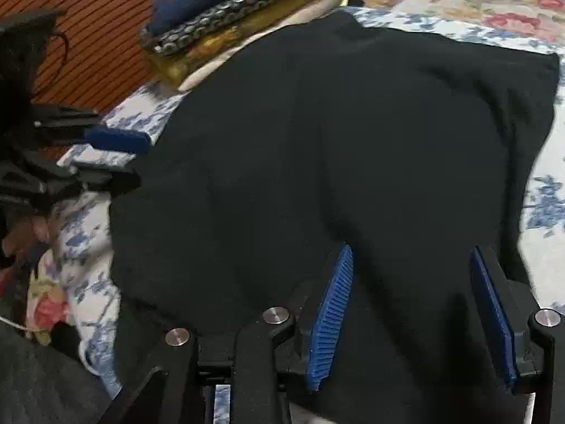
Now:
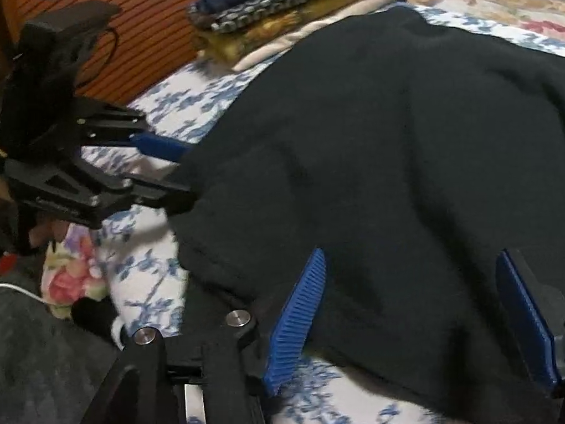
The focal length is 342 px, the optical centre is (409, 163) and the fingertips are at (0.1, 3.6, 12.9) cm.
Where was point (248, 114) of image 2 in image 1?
[177, 136]
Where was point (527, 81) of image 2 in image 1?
[458, 78]
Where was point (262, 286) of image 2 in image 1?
[182, 304]
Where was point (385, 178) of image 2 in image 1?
[295, 193]
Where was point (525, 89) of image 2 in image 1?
[456, 86]
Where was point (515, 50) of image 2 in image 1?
[452, 46]
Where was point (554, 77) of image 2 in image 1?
[490, 71]
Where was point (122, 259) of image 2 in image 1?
[79, 281]
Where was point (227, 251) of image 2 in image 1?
[154, 269]
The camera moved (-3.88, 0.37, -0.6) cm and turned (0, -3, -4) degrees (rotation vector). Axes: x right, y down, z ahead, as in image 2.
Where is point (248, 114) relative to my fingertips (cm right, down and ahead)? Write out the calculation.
Match in image 1: (177, 136)
Lens distortion: too large to triangulate
Depth by eye ≈ 21.0 cm
Right of the camera ≈ -10.8 cm
Down from the camera ≈ -3.3 cm
From the fingertips = (right, down, depth) − fingertips = (-10.8, -3.3, 21.0) − (0.1, 3.6, 12.9) = (-10.9, -6.9, 8.1) cm
Would the fingertips close on that exact spot? no
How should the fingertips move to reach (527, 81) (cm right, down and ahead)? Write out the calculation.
Match in image 1: (458, 78)
Lens distortion: too large to triangulate
Depth by eye ≈ 25.3 cm
Right of the camera ≈ 9.3 cm
Down from the camera ≈ -6.4 cm
From the fingertips = (right, down, depth) − fingertips = (9.3, -6.4, 25.3) − (0.1, 3.6, 12.9) = (9.2, -10.0, 12.4) cm
Would the fingertips close on that exact spot? no
